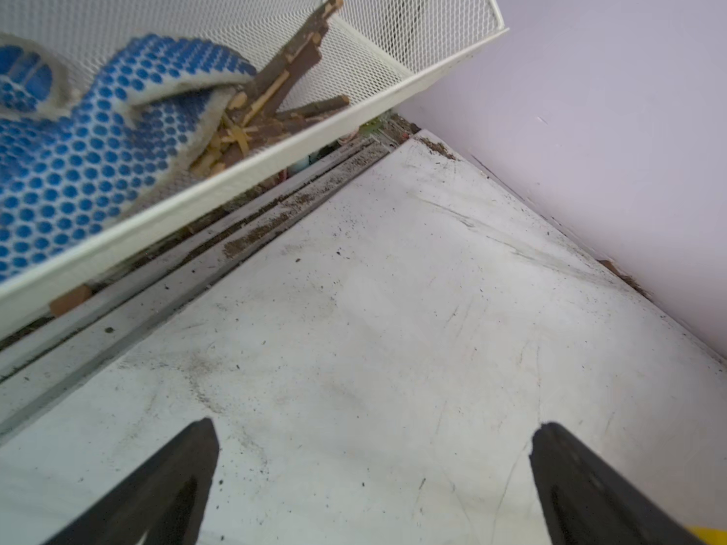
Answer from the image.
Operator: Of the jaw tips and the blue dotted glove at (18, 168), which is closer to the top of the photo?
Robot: The blue dotted glove at (18, 168).
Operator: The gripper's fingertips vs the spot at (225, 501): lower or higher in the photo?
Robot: Higher.
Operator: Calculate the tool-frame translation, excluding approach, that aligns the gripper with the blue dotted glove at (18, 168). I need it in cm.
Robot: Left by 10.3 cm; up by 6.6 cm.
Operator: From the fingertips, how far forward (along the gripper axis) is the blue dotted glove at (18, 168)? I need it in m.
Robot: About 0.032 m.
